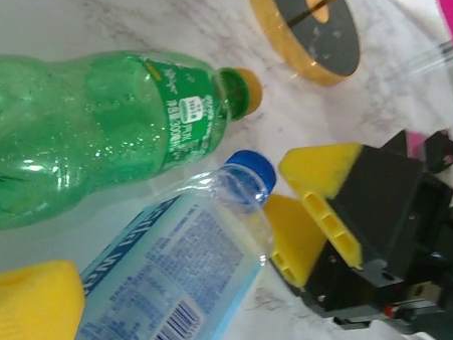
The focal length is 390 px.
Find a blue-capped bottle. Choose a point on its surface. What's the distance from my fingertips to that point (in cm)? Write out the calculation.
Where the fingertips would meet: pixel (274, 284), depth ~ 9.5 cm
Blue-capped bottle: pixel (166, 288), depth ~ 14.4 cm
Forward = object depth - fingertip depth = 14.4 - 9.5 = 4.9 cm
Right of the fingertips ~ -3.9 cm
Down from the fingertips ~ 1.7 cm
Straight-line distance = sqrt(forward**2 + right**2 + down**2) = sqrt(4.9**2 + (-3.9)**2 + 1.7**2) = 6.5 cm
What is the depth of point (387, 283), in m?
0.18
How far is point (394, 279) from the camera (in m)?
0.17
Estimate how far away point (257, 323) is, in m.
0.24
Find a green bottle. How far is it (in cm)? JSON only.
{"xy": [47, 133], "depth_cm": 13.1}
